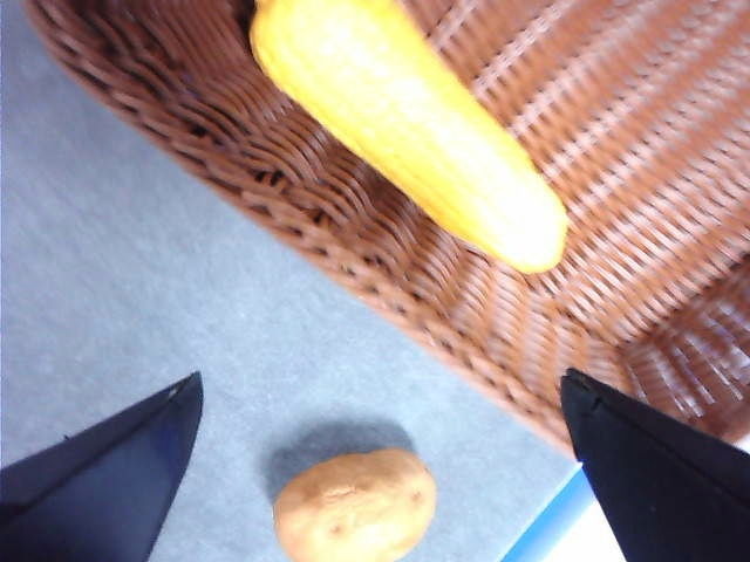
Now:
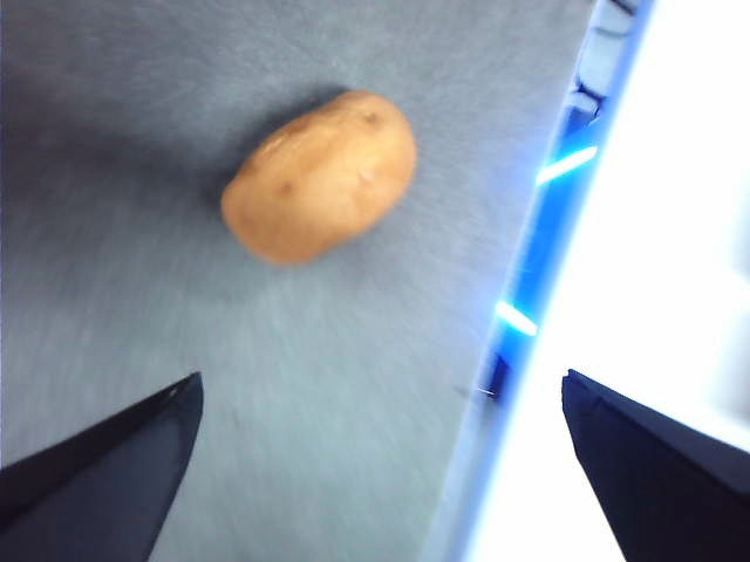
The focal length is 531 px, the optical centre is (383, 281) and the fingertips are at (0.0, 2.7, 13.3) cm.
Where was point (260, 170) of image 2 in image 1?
[322, 508]
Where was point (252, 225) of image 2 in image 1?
[299, 546]
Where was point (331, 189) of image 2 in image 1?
[368, 546]
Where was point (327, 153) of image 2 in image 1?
[376, 518]
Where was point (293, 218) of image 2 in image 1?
[332, 554]
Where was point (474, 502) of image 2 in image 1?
out of view
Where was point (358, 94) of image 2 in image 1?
[413, 464]
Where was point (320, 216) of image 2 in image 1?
[351, 560]
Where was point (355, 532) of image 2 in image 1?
out of view
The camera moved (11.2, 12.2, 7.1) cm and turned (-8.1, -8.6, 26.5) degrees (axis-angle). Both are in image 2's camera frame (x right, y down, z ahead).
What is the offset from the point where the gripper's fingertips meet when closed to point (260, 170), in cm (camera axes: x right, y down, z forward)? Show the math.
Same point in image 1: (322, 508)
Lens distortion: small
With the camera's turn undone = (322, 508) rotated by (8.1, 8.6, -26.5) degrees = (487, 413)
Parallax in y = 413 - 170 = 243 px
Pixels from centre = 413 - 281 = 132 px
Depth = (focal length · move down - pixels from centre · move ahead) / parallax = (531 · 12.2 - 132 · 7.1) / 243 = (6478.2 - 937.2) / 243 = 5541 / 243 = 22.8 cm
Right of the camera = (x - centre x) · depth / focal length = (260 - 383) · 22.8 / 531 = -5.3 cm
Down from the camera = (y - centre y) · depth / focal length = (170 - 281) · 22.8 / 531 = -4.8 cm
From the fingertips = (right, down, depth) - fingertips = (-5.3, -4.8, 22.8) - (0.0, 2.7, 13.3) = (-5.3, -7.5, 9.5) cm
Between the fingers? no
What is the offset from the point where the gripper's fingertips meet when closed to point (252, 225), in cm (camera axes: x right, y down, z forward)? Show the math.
Same point in image 1: (299, 546)
Lens distortion: small
With the camera's turn undone = (299, 546) rotated by (8.1, 8.6, -26.5) degrees = (482, 452)
Parallax in x = 482 - 252 = 230 px
Pixels from centre = 482 - 383 = 99 px
Depth = (focal length · move right - pixels from centre · move ahead) / parallax = (531 · 11.2 - 99 · 7.1) / 230 = (5947.2 - 702.9) / 230 = 5244.3 / 230 = 22.8 cm
Right of the camera = (x - centre x) · depth / focal length = (252 - 383) · 22.8 / 531 = -5.6 cm
Down from the camera = (y - centre y) · depth / focal length = (225 - 281) · 22.8 / 531 = -2.4 cm
From the fingertips = (right, down, depth) - fingertips = (-5.6, -2.4, 22.8) - (0.0, 2.7, 13.3) = (-5.6, -5.1, 9.5) cm
Between the fingers? no
